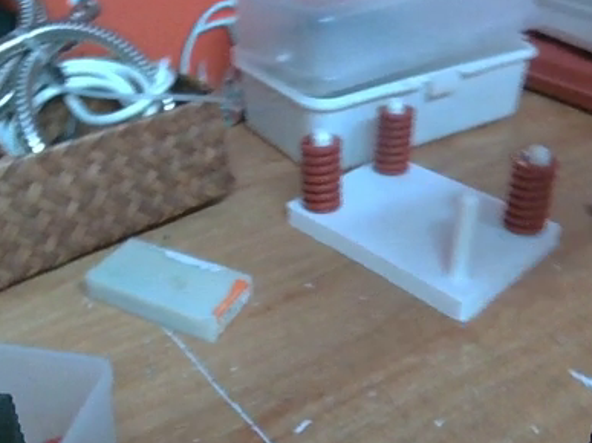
The spot at pixel <465, 416> is how far from the camera, in cm? Digits only.
Answer:
30.2
Please determine whether the spot at pixel <445, 425> is closer to the camera than the spot at pixel <572, 324>. Write 1 for yes and 0 for no.
Answer:
1
Guess how far the spot at pixel <522, 122> is from the lens. [cm] Digits only.
Answer:
60.1
Find the depth of the spot at pixel <55, 342>. [cm] Digits only.
Answer:
35.3
The spot at pixel <433, 378> further away than the spot at pixel <306, 20>? Write 1 for yes and 0 for no.
Answer:
0
What's the as-the-crow-flies distance from the spot at pixel <465, 416> to the spot at pixel <55, 342>, in cm? Digits only.
Answer:
23.5
